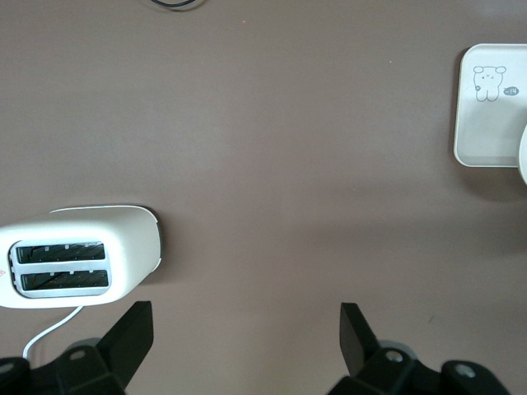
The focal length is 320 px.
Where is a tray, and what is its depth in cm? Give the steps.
Pixel: (485, 124)
Endpoints: (489, 166), (493, 43)
Span in pixels = √((493 - 489)² + (166 - 43)²) = 123 px
Real span ≈ 22.3 cm
Depth = focal length × real span / span in pixels = 320 × 22.3 / 123 = 58.0 cm
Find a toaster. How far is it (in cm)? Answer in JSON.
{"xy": [78, 254], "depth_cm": 50.7}
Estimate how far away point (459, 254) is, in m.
0.631
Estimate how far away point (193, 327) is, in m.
0.644
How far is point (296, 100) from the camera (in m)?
0.590
